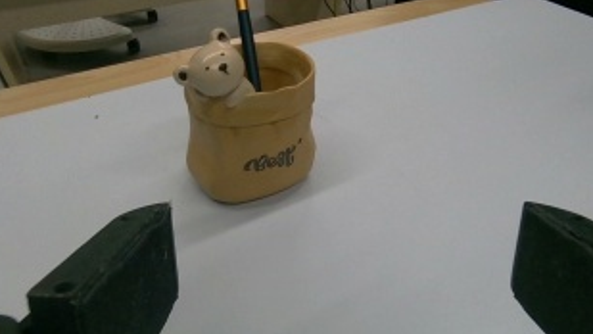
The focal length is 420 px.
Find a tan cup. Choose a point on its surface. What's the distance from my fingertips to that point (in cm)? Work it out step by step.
Where the fingertips would meet: at (337, 227), depth ≈ 11.4 cm
Tan cup: at (252, 143), depth ≈ 24.0 cm
Forward = object depth - fingertip depth = 24.0 - 11.4 = 12.6 cm
Right of the fingertips ≈ -3.8 cm
Down from the fingertips ≈ -4.0 cm
Total distance = √(forward² + right² + down²) = √(12.6² + (-3.8)² + (-4.0)²) = 13.8 cm
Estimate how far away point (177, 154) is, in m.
0.31
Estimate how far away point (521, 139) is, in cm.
33.0
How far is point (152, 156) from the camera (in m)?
0.30
